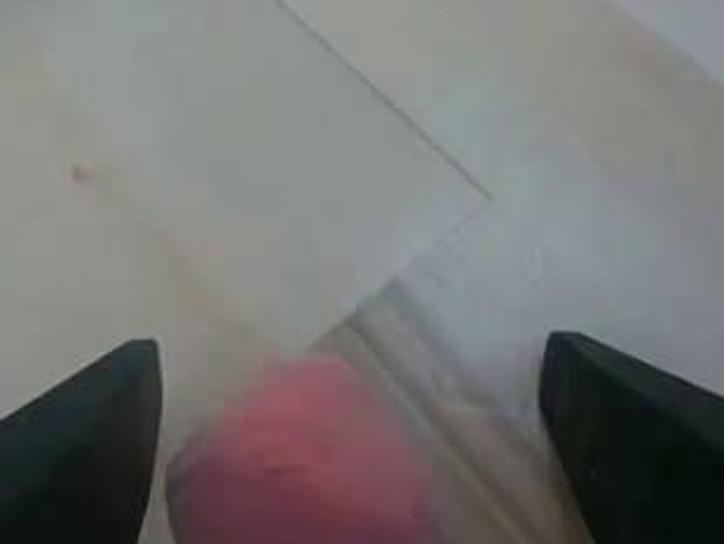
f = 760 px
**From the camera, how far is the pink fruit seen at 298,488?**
9.1 cm from the camera.

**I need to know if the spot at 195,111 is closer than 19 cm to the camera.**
Yes.

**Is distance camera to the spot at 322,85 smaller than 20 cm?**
Yes.

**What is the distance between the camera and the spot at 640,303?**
Roughly 12.0 cm.

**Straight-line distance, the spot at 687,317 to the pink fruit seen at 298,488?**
About 6.6 cm apart.

